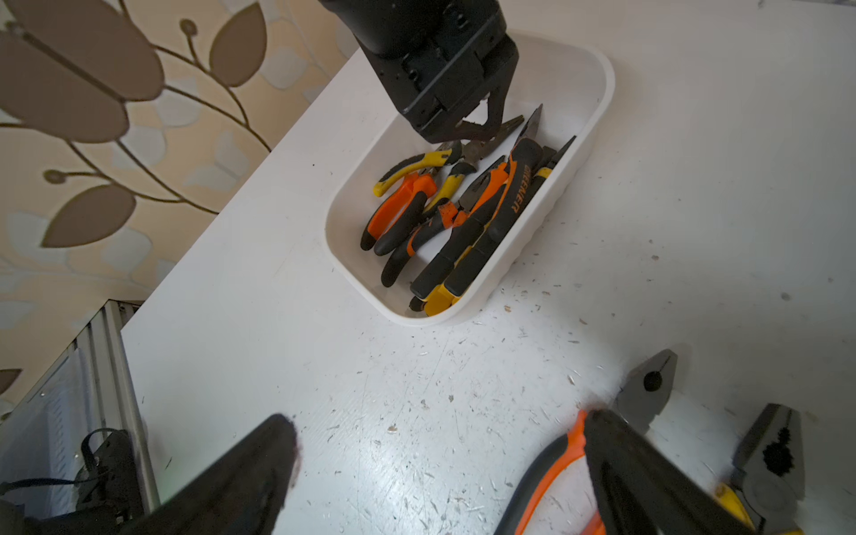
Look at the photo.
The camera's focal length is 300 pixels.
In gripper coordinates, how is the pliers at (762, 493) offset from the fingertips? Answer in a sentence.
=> Reaching the pliers at (762, 493) means the fingers travel 0.168 m to the right, 0.081 m down and 0.027 m forward.
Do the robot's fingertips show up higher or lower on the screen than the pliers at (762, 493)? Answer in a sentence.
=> The robot's fingertips are higher in the picture.
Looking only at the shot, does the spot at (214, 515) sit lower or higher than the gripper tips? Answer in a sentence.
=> In the shot, the spot at (214, 515) appears lower than the gripper tips.
